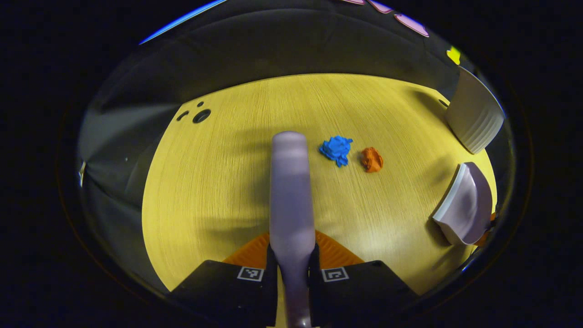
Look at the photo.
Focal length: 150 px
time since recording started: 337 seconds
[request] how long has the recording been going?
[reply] 337 seconds
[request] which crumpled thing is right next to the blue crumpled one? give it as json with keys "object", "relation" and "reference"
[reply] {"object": "orange crumpled thing", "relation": "next to", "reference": "blue crumpled thing"}
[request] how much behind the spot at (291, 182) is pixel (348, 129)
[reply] 10.9 cm, approximately.
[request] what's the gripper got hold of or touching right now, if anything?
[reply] it seems to be holding a long, pale greyish-purple rounded object.
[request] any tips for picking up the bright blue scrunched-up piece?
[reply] pinch it gently from above
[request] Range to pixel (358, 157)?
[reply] Roughly 19.7 cm from the viewpoint.
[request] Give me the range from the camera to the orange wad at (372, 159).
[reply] Approximately 18.4 cm.
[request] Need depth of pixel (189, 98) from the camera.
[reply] Its depth is about 33.1 cm.
